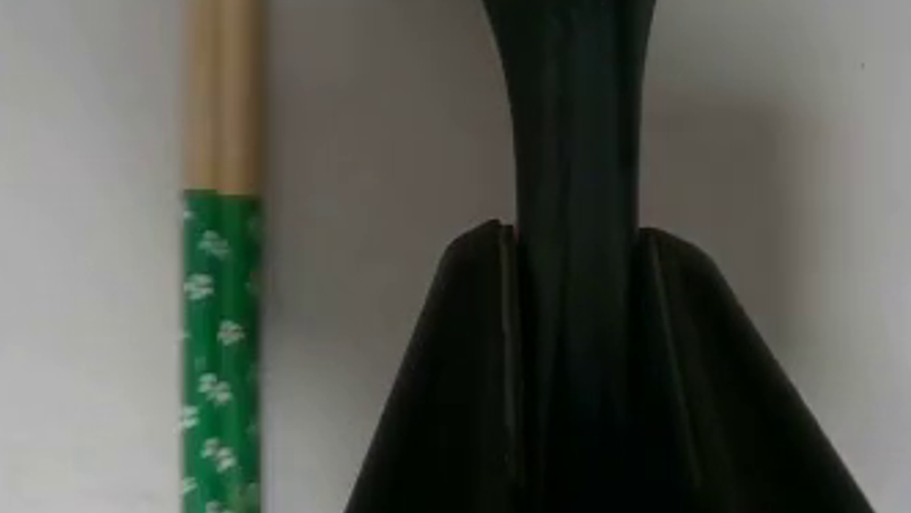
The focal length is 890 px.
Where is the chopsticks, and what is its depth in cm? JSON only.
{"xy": [220, 201], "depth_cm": 16.2}
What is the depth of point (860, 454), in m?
0.166
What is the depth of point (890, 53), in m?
0.166
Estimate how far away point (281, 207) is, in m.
0.168
